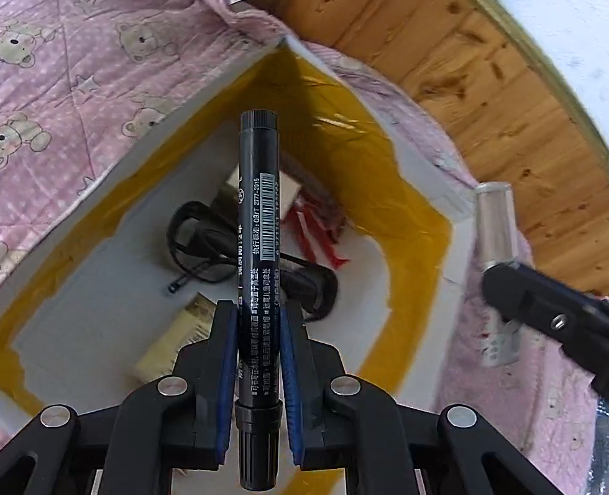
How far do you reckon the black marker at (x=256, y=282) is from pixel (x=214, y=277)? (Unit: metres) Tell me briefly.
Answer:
Somewhere around 0.182 metres.
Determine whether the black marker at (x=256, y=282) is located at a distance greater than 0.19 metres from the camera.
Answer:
no
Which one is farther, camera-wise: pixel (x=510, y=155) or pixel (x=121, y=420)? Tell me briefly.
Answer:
Pixel (x=510, y=155) is deeper.
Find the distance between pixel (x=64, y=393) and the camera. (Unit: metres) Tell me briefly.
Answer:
Around 0.206 metres.
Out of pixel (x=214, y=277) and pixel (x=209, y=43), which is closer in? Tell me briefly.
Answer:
Pixel (x=214, y=277).
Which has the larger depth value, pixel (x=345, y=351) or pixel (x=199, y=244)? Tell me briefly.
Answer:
Looks like pixel (x=345, y=351).
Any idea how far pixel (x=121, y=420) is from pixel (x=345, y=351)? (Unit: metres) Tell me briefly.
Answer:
Looks like 0.283 metres.
